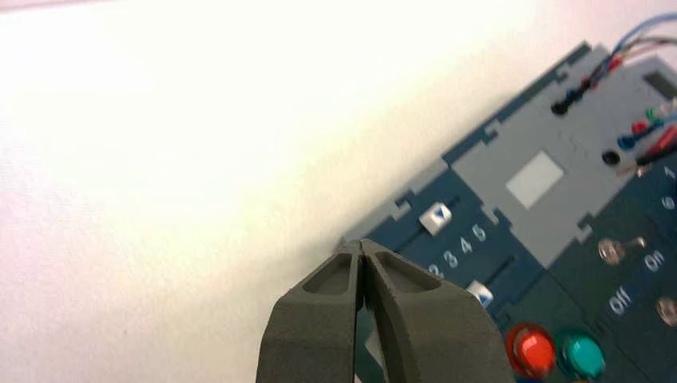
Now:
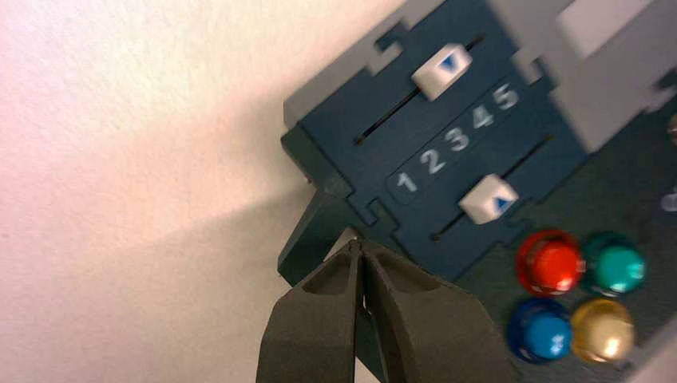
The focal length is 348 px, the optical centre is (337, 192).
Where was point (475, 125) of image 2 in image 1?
[463, 250]
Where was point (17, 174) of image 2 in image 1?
[144, 286]
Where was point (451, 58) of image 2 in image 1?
[440, 210]
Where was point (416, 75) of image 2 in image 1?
[420, 219]
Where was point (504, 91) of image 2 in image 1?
[479, 228]
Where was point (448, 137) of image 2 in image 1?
[445, 257]
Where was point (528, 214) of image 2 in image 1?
[508, 311]
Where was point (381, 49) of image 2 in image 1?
[398, 205]
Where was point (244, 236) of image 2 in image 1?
hidden
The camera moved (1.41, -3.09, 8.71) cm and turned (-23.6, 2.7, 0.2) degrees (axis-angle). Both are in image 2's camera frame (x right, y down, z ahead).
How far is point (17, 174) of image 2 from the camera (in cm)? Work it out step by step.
Match in image 1: (144, 286)
Lens distortion: small
Without the rotation = (144, 286) rotated by (23.6, -2.7, -0.2) degrees = (127, 141)
Shift in x = 127 - 17 = 110 px
Pixels from centre = 127 - 337 = -210 px
Depth = (focal length * move right - pixels from centre * move ahead) / shift = (348 * 1.41 - (-210) * 8.71) / 110 = (490.68 - (-1829.1)) / 110 = 2319.78 / 110 = 21.1 cm
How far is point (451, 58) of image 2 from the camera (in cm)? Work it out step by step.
Match in image 1: (440, 210)
Lens distortion: small
Without the rotation = (440, 210) rotated by (23.6, -2.7, -0.2) degrees = (428, 61)
Shift in x = 428 - 451 = -23 px
Pixels from centre = 428 - 337 = 91 px
Depth = (focal length * move right - pixels from centre * move ahead) / shift = (348 * 1.41 - 91 * 8.71) / (-23) = (490.68 - 792.61) / (-23) = -301.93 / (-23) = 13.1 cm
